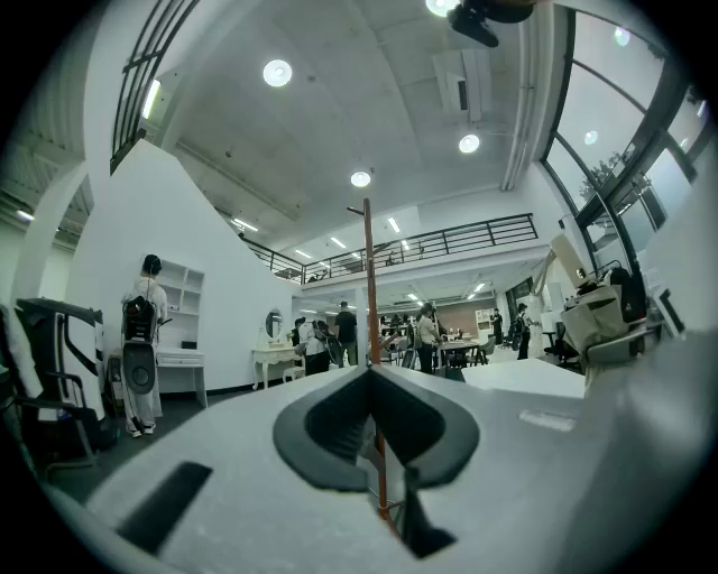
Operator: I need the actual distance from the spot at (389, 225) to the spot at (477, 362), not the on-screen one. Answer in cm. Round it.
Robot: Approx. 608 centimeters
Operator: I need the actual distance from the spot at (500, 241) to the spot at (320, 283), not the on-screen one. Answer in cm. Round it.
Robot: Approx. 541 centimeters
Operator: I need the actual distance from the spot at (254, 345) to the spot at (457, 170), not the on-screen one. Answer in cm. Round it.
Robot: Approx. 683 centimeters
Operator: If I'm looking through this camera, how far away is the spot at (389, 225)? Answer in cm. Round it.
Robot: Approx. 694 centimeters
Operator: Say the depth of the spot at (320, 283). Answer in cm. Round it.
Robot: Approx. 538 centimeters
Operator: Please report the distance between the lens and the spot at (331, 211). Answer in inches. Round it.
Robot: Approx. 237 inches
